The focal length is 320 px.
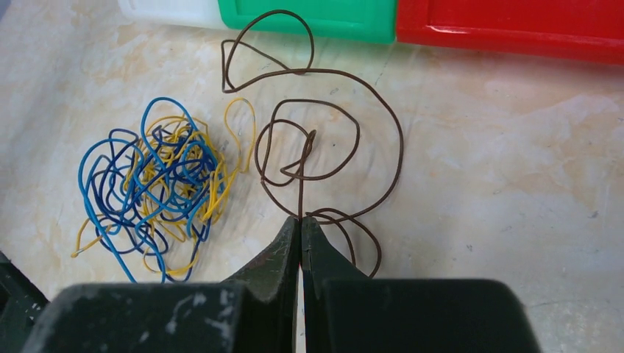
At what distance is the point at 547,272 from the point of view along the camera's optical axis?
133 mm

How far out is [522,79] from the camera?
158mm

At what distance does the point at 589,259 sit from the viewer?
128 mm

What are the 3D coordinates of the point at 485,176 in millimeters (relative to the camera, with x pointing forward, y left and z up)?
(153, -83, 1)

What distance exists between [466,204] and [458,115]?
48 millimetres

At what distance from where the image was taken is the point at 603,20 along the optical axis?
0.386 ft

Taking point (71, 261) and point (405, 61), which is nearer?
point (405, 61)

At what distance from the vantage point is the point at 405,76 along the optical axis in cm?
18.4

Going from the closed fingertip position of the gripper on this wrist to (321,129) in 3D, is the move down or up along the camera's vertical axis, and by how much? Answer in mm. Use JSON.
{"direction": "up", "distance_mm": 51}

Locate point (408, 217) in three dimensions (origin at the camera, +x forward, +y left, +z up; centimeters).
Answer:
(16.2, -4.9, -2.0)

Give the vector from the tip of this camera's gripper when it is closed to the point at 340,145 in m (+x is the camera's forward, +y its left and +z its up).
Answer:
(0.040, -0.021, 0.040)

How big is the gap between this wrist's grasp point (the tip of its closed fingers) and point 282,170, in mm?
55

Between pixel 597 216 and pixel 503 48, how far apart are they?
3.23 inches

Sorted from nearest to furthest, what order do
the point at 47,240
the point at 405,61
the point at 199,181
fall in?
the point at 405,61
the point at 199,181
the point at 47,240

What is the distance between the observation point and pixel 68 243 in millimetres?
265

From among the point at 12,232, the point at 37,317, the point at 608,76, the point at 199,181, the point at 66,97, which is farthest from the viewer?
the point at 66,97

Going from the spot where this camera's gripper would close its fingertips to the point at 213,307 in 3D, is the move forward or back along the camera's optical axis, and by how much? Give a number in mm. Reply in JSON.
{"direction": "back", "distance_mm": 117}

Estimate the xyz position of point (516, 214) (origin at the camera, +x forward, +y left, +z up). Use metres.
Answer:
(0.143, -0.093, -0.016)

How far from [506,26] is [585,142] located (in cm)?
6.3

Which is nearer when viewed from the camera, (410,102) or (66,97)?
(410,102)

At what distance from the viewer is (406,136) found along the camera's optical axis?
17.4 cm

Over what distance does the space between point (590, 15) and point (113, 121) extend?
33.1 centimetres

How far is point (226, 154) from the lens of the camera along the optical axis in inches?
8.74

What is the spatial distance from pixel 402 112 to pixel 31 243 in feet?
1.111

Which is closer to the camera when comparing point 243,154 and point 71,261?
point 243,154

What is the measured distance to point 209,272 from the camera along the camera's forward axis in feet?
0.657

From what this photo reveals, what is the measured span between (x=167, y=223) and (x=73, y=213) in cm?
11.6
